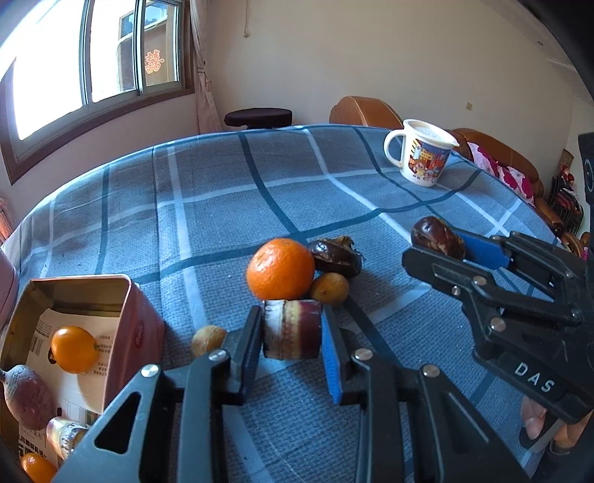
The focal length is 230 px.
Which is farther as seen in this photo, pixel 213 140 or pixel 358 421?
pixel 213 140

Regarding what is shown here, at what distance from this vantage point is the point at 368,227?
0.23m

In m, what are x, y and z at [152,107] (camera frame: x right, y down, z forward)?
(-0.995, -1.063, 1.162)

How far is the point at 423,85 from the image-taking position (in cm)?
156.2

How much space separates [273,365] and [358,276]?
0.325ft

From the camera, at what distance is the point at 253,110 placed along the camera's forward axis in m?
1.76

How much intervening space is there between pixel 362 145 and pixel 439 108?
246.3 cm

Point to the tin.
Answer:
(123, 294)

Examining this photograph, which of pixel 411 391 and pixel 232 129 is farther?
pixel 232 129

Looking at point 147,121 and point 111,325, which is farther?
point 147,121

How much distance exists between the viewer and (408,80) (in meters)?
1.57

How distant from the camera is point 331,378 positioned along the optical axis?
77mm

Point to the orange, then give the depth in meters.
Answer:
(280, 268), 0.140 meters

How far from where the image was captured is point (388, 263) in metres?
0.20

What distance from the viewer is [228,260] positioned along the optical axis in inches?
7.39

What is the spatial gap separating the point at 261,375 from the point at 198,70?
240.6cm

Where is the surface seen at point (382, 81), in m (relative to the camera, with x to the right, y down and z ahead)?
(0.918, -1.727, 1.642)

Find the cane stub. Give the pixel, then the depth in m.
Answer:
(292, 329), 0.107 m

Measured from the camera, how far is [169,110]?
1.36 metres

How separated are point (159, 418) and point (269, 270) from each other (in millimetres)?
104
